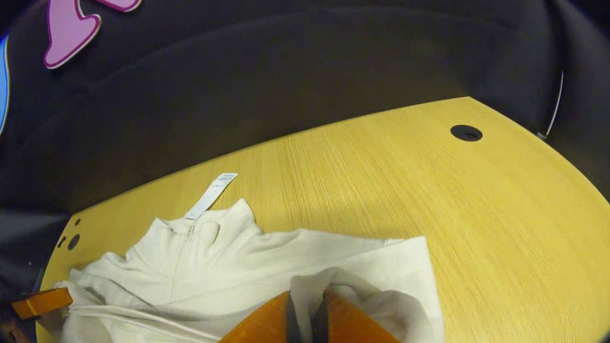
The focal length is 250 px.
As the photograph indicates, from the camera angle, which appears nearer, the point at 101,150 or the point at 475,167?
the point at 475,167

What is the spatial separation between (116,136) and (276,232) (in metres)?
0.340

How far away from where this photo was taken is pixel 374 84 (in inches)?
15.21

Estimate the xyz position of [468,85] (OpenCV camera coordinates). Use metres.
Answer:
(0.370, -0.233, 0.423)

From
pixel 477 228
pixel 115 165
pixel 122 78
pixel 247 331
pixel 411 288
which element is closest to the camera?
pixel 247 331

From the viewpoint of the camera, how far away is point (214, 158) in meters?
0.451

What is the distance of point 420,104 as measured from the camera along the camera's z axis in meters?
0.469

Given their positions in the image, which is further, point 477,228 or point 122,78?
point 122,78

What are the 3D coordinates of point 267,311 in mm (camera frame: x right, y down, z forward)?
(-20, 84, 106)

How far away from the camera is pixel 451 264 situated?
7.21 inches

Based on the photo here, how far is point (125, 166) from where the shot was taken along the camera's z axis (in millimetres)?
383

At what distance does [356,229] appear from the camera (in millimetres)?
255

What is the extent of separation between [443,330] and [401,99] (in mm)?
444

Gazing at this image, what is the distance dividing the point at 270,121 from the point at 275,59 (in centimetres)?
13.7

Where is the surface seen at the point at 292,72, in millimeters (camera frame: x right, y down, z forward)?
(-18, -170, 334)

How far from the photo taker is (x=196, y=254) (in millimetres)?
262

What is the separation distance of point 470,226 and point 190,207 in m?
0.401

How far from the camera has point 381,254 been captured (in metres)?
0.197

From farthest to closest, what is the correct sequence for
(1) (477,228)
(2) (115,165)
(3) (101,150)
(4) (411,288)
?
(2) (115,165), (3) (101,150), (1) (477,228), (4) (411,288)

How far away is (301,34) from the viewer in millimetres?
281

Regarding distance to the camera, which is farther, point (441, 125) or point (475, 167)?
point (441, 125)

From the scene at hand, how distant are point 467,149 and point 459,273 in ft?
0.773

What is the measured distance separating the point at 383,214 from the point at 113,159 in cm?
47.9
